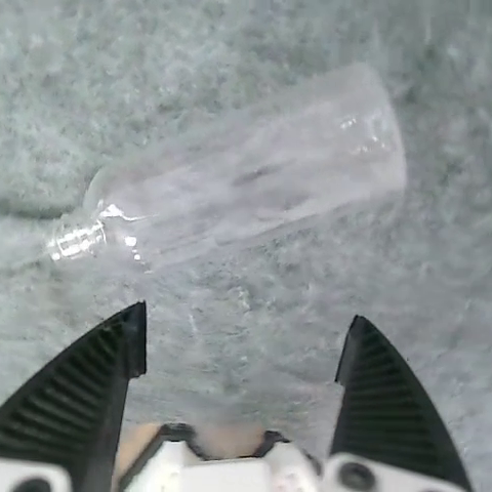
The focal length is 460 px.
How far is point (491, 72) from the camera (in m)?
0.152
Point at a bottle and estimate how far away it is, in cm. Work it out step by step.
Pixel: (316, 151)
Edges: (45, 249), (395, 120)
Size in pixels = √((395 − 45)² + (249 − 120)²) = 373 px
Physical size ≈ 13.8 cm
Depth = focal length × physical size ÷ size in pixels = 460 × 13.8 ÷ 373 = 17.0 cm
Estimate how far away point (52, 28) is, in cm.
14.8
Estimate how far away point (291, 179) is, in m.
0.170
